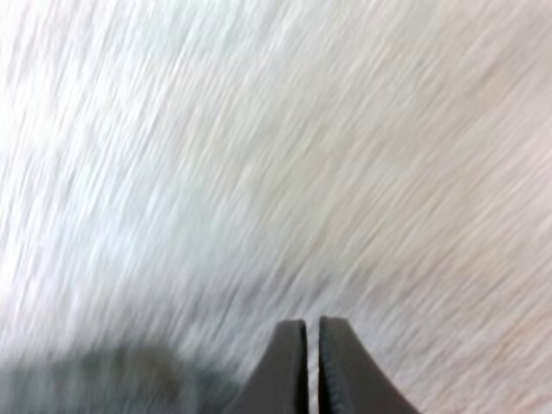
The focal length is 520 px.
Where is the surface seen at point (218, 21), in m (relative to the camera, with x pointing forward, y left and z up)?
(0.153, 0.018, 0.056)

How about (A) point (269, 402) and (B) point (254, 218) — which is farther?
(B) point (254, 218)

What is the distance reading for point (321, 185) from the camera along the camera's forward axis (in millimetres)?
144

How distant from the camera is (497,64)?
0.137m

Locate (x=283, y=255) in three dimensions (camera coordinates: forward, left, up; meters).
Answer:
(0.144, 0.000, -0.011)

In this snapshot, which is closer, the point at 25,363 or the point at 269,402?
the point at 269,402

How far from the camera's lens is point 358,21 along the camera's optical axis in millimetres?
145

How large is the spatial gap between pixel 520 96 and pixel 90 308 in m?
0.132

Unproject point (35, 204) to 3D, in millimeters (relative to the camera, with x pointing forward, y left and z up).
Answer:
(160, 75, 3)

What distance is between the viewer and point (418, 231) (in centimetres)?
13.8

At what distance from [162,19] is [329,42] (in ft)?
0.165

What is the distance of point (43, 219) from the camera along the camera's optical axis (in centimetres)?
15.9

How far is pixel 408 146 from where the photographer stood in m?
0.140

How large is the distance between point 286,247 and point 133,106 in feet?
0.205

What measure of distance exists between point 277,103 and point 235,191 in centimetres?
2.7

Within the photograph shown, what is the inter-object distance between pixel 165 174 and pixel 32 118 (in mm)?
47

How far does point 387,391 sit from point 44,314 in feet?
0.381

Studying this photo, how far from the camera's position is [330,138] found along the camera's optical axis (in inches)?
5.68

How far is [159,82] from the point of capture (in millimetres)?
156

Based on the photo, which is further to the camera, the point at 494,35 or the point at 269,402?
the point at 494,35

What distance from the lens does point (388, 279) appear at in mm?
138
